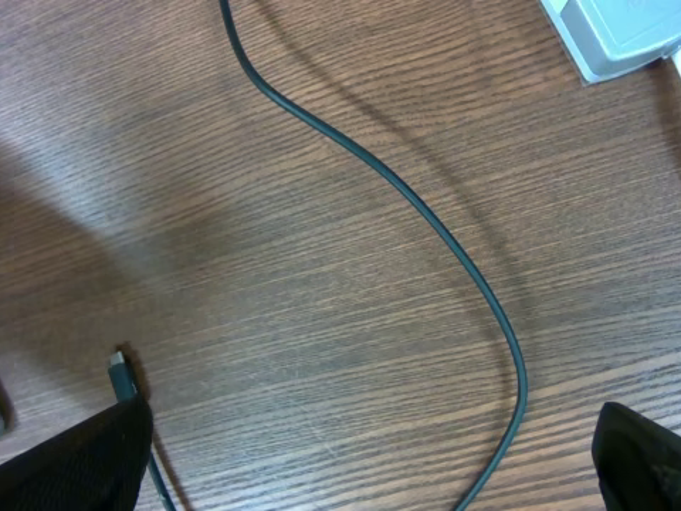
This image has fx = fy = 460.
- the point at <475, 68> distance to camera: 7.6 inches
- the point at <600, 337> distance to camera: 7.3 inches
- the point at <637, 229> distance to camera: 7.1 inches
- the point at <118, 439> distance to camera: 3.4 inches
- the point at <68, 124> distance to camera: 9.2 inches
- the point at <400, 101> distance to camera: 7.9 inches
